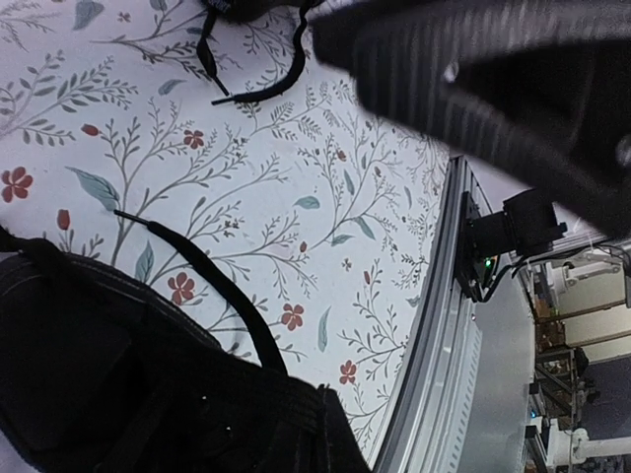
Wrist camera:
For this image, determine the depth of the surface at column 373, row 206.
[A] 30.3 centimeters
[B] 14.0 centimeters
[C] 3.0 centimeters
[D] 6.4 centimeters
A
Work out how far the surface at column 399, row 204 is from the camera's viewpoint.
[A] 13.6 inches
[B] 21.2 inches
A
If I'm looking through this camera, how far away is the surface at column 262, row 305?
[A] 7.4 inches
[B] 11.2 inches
A
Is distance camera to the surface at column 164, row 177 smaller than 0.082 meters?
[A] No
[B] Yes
A
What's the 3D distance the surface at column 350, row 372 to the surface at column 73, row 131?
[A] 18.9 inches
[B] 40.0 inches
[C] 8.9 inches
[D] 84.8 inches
C
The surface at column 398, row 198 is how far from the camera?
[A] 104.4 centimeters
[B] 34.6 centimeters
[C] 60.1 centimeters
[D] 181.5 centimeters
B
